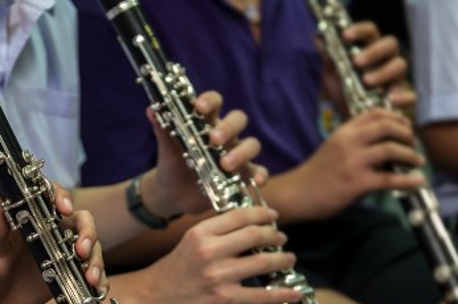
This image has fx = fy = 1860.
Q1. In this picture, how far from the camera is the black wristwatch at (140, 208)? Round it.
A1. 175 cm

